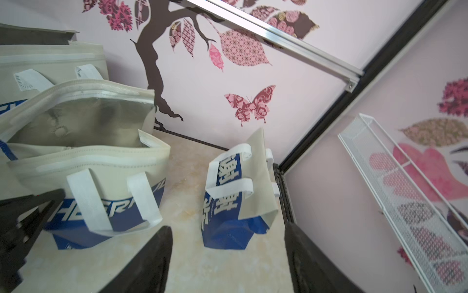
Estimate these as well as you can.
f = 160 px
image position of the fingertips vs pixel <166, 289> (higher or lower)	higher
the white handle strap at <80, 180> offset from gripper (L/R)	8.7 inches to the left
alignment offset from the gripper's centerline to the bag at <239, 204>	0.8 inches to the right / 6.7 inches down
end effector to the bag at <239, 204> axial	7.3 inches
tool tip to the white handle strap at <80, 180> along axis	5.0 inches
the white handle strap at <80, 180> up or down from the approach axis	down
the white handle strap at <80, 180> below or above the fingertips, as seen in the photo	above
